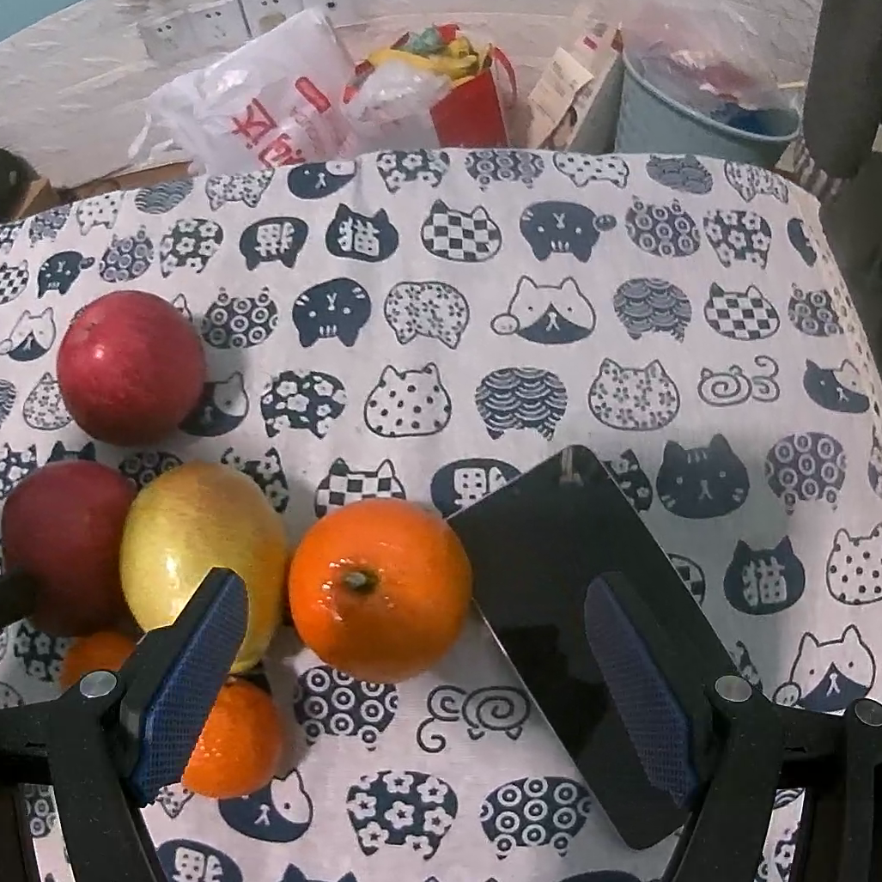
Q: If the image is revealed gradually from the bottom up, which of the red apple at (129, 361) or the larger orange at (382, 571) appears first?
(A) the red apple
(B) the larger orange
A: B
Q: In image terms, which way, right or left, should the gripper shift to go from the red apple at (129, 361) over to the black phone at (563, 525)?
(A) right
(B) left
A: A
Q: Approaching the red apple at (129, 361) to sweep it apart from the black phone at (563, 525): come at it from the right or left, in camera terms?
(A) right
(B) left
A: A
